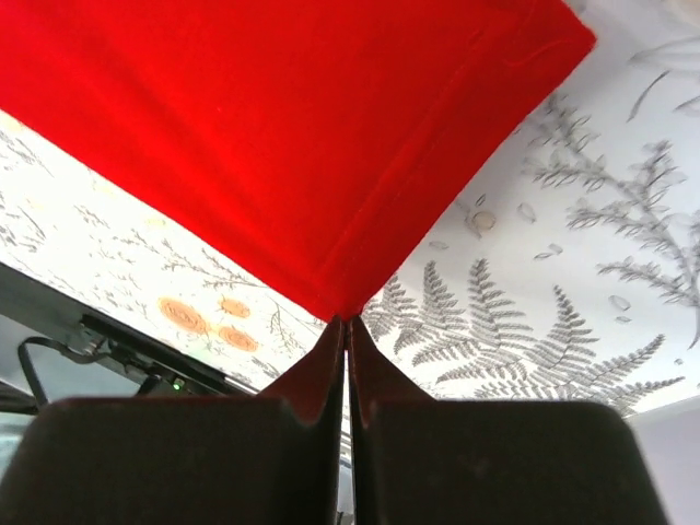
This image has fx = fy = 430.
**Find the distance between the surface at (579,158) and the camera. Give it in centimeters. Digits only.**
12.0

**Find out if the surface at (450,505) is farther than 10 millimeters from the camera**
Yes.

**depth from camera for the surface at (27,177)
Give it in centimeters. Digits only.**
22.7

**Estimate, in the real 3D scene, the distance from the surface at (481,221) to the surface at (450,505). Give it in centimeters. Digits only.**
12.8

